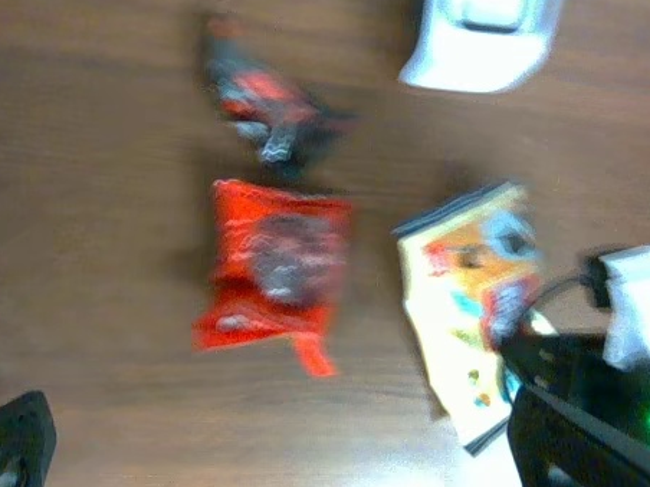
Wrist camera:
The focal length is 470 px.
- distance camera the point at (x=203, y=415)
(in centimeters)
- 37.5 cm.
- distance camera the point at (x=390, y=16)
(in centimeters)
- 41.3 cm.
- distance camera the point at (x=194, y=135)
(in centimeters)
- 37.1 cm.
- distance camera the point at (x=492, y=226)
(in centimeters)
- 43.7 cm.
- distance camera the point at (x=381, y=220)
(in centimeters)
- 41.2 cm.
